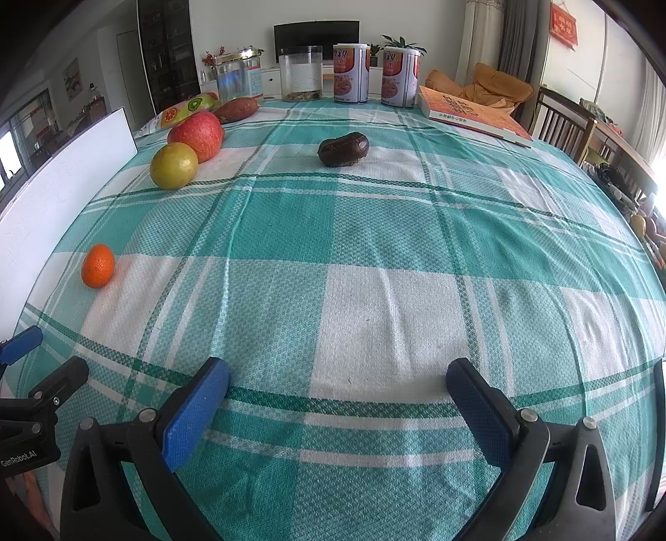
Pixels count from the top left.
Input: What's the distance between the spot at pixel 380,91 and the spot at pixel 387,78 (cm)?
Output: About 5.6 cm.
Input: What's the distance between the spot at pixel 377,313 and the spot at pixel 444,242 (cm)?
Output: About 7.4 cm.
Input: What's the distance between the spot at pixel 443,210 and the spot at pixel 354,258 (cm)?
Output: About 8.8 cm.
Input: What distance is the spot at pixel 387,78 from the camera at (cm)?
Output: About 33.0 cm.
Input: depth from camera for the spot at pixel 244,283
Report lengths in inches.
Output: About 5.4 in.
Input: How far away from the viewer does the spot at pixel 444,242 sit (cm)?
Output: About 15.9 cm.
